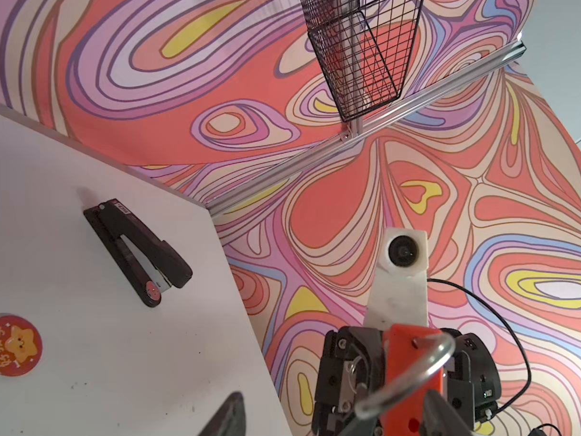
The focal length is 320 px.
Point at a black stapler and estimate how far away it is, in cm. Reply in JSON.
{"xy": [154, 267], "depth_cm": 46.4}
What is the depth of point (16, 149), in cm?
36.9
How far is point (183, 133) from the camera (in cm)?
60.6
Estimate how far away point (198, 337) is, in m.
0.55
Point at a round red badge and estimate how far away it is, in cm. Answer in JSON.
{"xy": [10, 338], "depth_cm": 27.3}
